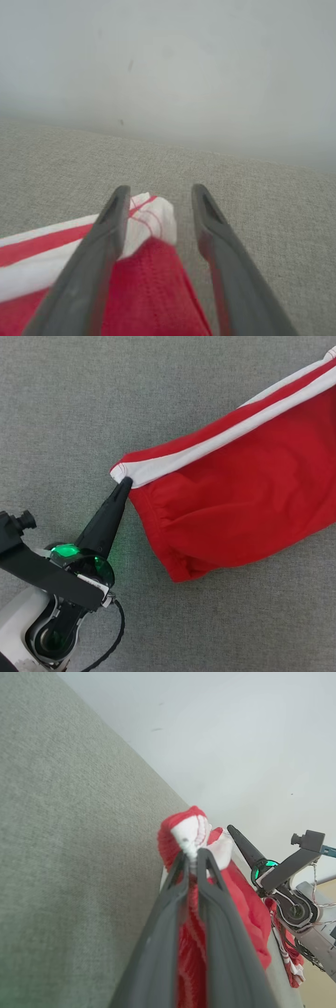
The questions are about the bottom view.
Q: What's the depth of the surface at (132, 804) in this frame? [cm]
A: Its depth is about 20.3 cm.
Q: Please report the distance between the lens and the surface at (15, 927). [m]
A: I'd estimate 0.088 m.
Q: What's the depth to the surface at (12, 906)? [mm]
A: Looks like 90 mm.
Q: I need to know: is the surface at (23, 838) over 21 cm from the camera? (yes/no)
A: no
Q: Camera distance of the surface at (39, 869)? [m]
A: The depth is 0.104 m.
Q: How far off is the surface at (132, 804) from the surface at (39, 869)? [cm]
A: ~11.1 cm
